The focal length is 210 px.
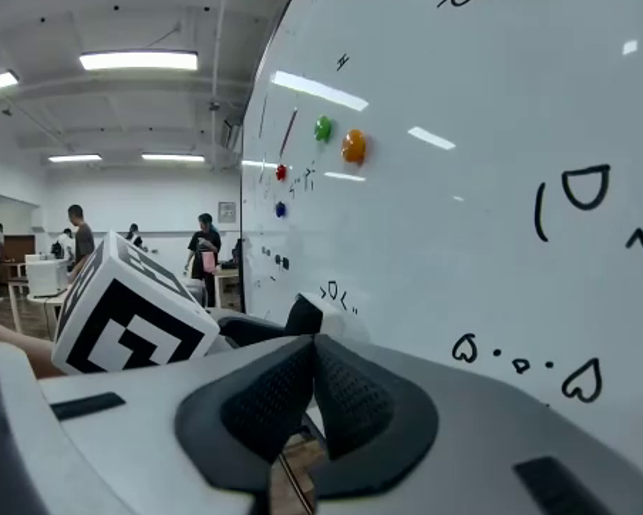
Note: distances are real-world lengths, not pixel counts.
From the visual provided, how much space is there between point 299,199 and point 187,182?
5.124 m

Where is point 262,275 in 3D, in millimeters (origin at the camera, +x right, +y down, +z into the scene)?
(-152, 48, 544)

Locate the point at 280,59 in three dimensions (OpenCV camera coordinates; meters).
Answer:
(-0.089, -0.443, 0.358)

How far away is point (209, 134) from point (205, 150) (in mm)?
513

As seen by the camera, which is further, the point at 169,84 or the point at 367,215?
the point at 169,84

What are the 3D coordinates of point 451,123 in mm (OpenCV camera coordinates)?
(77, -76, 100)

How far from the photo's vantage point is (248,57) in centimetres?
196.6

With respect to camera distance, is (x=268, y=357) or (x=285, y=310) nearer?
(x=268, y=357)

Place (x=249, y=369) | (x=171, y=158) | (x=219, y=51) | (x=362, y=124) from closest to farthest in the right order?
(x=249, y=369), (x=362, y=124), (x=219, y=51), (x=171, y=158)

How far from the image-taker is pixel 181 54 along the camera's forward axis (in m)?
1.240

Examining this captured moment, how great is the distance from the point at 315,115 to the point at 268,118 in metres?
0.291

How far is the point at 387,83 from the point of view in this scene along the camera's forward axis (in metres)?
0.135

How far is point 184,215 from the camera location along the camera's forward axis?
4174 millimetres

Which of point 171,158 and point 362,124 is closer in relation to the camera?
point 362,124

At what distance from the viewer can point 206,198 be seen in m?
4.354

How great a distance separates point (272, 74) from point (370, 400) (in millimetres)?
634

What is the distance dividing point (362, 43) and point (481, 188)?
185 millimetres

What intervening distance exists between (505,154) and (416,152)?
0.191 ft

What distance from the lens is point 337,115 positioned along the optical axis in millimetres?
199

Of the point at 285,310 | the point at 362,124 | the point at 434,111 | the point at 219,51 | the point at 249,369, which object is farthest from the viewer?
the point at 219,51

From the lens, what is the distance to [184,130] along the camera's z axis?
3.227m

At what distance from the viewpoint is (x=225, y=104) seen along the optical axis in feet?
8.961

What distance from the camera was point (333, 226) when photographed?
22.5cm
